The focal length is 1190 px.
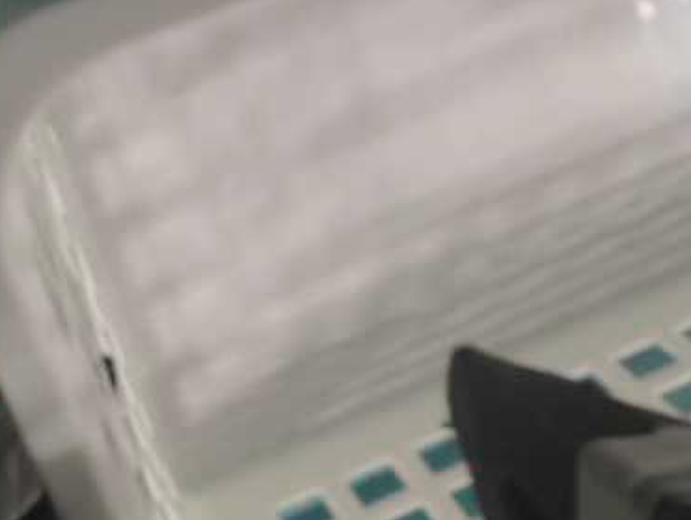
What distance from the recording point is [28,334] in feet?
0.285

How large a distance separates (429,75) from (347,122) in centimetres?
1.8

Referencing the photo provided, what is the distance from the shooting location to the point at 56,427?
9.9cm

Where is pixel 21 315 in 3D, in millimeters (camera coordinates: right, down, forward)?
(-24, 4, 86)

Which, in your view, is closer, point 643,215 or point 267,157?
point 267,157

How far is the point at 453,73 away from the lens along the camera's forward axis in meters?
0.232

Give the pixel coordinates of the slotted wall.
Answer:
(133, 491)

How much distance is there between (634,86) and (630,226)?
30 mm

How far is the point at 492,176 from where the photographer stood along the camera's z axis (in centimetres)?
24.3

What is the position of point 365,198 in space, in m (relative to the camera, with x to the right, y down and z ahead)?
(0.004, -0.012, 0.235)

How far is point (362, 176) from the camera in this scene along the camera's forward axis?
0.233m

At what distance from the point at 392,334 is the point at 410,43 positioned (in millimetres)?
60

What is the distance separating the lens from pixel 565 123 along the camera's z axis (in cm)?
24.5

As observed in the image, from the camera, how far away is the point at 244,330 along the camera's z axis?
0.235 metres

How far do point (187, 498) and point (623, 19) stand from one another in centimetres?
13.1

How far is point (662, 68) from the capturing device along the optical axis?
9.75 inches
